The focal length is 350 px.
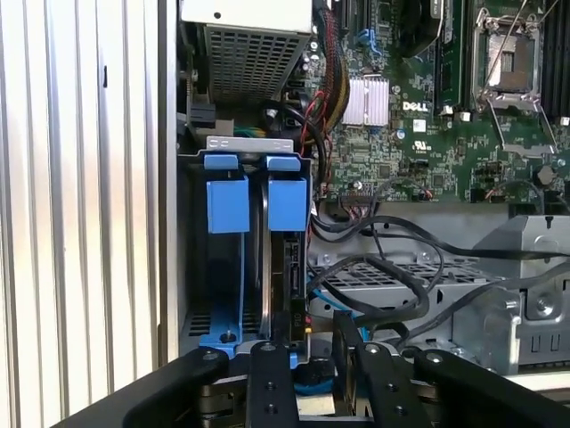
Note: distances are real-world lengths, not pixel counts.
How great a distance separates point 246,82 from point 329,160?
0.359 ft

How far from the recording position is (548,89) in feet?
1.176

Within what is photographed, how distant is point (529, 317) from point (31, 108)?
0.448 m

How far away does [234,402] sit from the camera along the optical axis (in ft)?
0.345

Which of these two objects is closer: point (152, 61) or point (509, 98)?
point (152, 61)

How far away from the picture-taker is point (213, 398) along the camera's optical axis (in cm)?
10.2

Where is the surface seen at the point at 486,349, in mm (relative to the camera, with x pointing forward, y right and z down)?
(230, 133, 86)

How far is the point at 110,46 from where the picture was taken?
310mm

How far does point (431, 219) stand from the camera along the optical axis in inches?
14.22

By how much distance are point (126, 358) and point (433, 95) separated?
38.1 cm

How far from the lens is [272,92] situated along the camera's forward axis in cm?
26.6

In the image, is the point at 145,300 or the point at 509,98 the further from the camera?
the point at 509,98

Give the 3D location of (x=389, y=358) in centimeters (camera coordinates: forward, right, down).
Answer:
(10.7, 3.2, 4.2)

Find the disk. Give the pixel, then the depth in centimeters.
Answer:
[289, 268], 18.9 centimeters

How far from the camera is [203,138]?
201 millimetres

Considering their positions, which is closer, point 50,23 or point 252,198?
point 252,198

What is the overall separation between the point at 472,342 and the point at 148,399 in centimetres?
23.5

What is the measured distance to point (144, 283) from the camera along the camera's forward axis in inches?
12.76

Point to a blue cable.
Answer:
(340,307)
